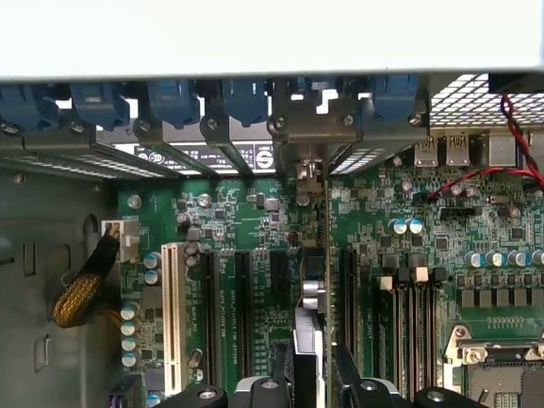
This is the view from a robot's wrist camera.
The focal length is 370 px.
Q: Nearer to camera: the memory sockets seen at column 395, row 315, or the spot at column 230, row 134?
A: the spot at column 230, row 134
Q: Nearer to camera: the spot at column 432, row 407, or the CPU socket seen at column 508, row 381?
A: the spot at column 432, row 407
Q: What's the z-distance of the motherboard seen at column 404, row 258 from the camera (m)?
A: 0.219 metres
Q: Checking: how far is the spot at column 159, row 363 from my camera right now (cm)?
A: 21.9 centimetres
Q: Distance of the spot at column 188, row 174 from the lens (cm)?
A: 21.1 centimetres
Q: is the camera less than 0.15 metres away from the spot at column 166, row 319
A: no
